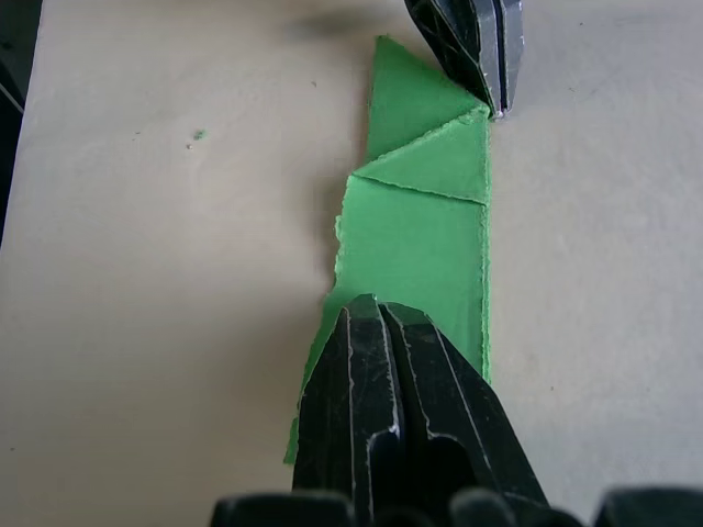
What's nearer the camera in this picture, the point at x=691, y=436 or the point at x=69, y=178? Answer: point at x=691, y=436
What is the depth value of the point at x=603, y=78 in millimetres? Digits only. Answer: 131
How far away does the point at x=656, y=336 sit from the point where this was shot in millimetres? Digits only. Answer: 99
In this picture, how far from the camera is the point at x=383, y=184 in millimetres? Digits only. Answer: 122
